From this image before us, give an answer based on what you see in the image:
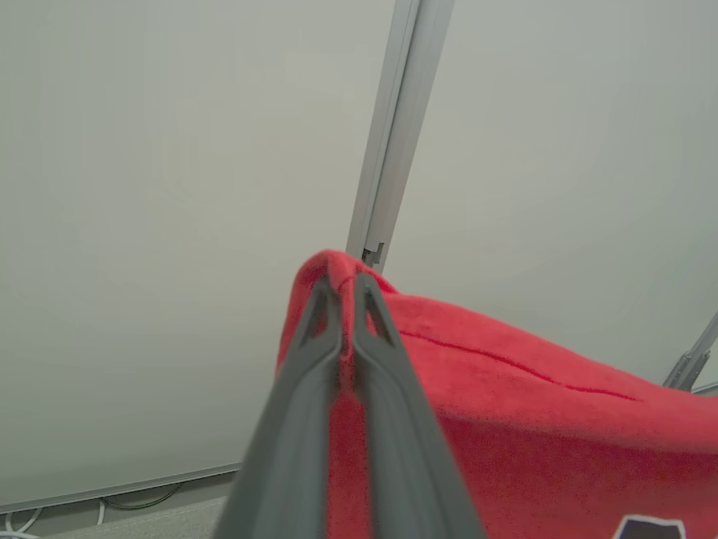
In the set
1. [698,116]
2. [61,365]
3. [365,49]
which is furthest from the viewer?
[698,116]

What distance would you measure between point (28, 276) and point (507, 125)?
1.926 ft

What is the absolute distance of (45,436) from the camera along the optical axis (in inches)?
20.50

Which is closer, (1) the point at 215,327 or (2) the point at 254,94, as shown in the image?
(2) the point at 254,94

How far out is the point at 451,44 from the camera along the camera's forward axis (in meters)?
0.443

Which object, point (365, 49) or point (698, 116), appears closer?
point (365, 49)

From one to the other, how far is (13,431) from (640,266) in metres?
1.000

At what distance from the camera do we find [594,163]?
57.7 cm

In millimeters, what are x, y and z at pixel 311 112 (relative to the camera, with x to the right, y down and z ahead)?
(-52, -171, 430)

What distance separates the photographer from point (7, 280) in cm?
41.4

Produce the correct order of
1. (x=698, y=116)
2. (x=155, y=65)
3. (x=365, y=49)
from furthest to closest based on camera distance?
(x=698, y=116) > (x=365, y=49) > (x=155, y=65)

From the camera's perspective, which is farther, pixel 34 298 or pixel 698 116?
pixel 698 116

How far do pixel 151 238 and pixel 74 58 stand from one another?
18.6 cm

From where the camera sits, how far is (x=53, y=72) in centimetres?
34.3

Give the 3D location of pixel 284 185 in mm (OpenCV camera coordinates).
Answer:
(-86, -97, 460)

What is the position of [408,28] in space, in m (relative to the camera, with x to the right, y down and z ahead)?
(0.052, -0.258, 0.420)

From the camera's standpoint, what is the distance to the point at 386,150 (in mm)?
480

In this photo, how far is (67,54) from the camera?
1.114 feet

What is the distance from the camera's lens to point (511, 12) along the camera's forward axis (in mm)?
442

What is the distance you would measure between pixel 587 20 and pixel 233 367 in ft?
2.084

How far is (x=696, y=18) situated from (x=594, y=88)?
16.9cm

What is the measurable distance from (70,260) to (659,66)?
77.6 cm

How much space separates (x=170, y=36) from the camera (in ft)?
1.176
